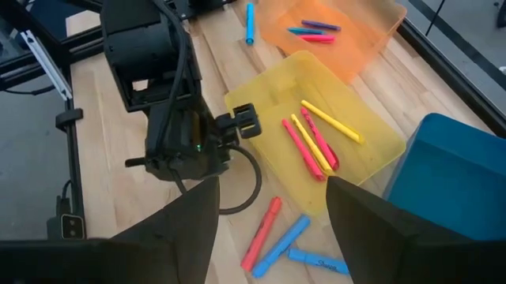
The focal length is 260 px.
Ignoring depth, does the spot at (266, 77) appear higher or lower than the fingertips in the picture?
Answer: Higher
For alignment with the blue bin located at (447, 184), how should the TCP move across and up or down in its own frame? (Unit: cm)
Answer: right: 30.7, then down: 15.2
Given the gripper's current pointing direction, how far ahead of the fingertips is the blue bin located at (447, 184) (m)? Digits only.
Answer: 0.266
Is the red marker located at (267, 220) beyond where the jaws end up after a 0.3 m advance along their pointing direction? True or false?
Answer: False
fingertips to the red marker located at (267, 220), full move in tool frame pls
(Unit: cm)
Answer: right: 1.6, then down: 20.4, then forward: 24.5
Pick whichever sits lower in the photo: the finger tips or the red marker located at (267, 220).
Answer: The red marker located at (267, 220)
